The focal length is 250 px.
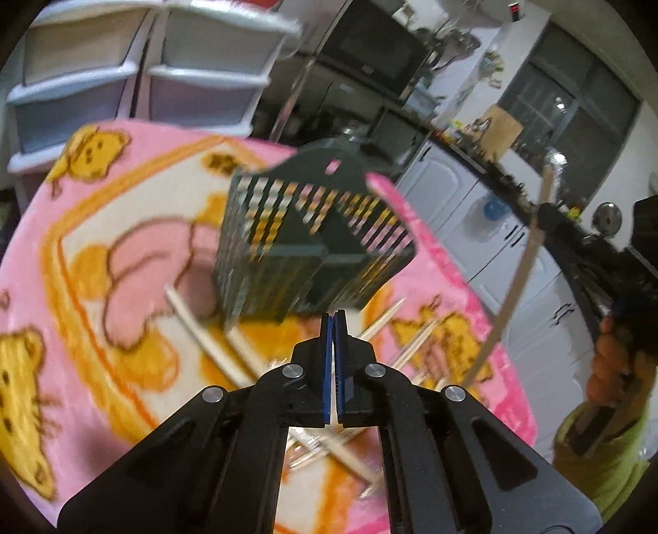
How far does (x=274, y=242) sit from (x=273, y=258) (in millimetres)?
86

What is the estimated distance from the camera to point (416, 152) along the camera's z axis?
1.473 m

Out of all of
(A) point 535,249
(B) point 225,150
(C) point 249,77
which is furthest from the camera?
(C) point 249,77

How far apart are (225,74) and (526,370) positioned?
5.753 feet

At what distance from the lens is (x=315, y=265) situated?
0.190m

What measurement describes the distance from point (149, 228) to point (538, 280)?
186.1cm

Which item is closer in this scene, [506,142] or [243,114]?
[243,114]

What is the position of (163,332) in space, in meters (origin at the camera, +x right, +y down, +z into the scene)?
(-0.144, 0.062, 0.182)

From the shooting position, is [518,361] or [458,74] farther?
[458,74]

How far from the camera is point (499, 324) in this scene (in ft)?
0.450

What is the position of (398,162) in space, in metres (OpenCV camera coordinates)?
(0.480, -0.687, 1.606)

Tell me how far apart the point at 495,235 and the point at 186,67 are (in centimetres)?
170.7

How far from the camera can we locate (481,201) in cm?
134.8

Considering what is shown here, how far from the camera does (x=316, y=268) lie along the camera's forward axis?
0.193 meters

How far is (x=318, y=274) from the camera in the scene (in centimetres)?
23.3

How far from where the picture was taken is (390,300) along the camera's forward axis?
1.135ft

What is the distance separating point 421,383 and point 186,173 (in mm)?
447

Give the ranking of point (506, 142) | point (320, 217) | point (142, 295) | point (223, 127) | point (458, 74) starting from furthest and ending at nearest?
1. point (506, 142)
2. point (458, 74)
3. point (223, 127)
4. point (320, 217)
5. point (142, 295)

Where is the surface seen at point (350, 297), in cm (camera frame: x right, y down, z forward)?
(2.4, 3.9, 27.7)

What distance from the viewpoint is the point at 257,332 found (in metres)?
0.230

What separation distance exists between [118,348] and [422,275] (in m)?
0.453

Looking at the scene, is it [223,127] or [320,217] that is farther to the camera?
[223,127]

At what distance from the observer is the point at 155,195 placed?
0.275 m
